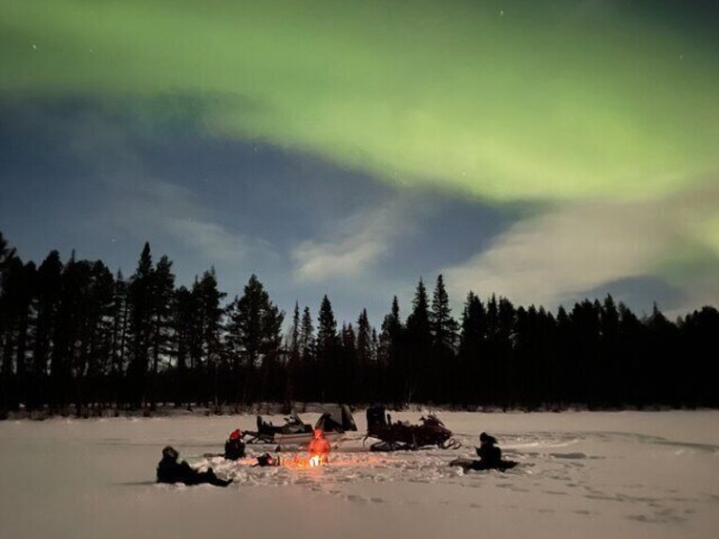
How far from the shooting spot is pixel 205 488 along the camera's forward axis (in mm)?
12327

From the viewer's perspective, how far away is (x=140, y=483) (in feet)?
42.5

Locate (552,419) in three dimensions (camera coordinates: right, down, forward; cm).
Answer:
(1699, 1327, 4605)

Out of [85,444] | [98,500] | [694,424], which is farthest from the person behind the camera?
[694,424]

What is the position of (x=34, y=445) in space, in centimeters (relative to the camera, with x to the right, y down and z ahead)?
(-1406, 766, 2178)

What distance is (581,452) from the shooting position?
2056cm

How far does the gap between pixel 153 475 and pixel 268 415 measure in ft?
110

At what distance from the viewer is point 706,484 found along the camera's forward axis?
1365 cm

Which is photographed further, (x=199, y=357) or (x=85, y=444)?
(x=199, y=357)

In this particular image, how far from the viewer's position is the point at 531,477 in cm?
1455

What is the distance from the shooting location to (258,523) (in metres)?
8.92

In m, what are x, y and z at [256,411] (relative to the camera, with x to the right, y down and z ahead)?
(-10.34, 14.26, 51.10)

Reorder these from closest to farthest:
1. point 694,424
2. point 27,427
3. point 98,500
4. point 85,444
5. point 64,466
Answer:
point 98,500 → point 64,466 → point 85,444 → point 27,427 → point 694,424

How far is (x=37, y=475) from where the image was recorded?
1409 centimetres

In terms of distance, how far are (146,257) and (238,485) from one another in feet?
159

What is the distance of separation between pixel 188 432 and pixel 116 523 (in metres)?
22.0

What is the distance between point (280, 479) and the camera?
1418cm

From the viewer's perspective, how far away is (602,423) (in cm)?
4078

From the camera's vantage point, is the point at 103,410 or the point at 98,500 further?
the point at 103,410

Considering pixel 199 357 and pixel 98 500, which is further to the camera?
pixel 199 357

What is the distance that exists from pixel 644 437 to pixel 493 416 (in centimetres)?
2507

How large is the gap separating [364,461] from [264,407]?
129ft

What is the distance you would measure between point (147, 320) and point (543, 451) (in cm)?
4422
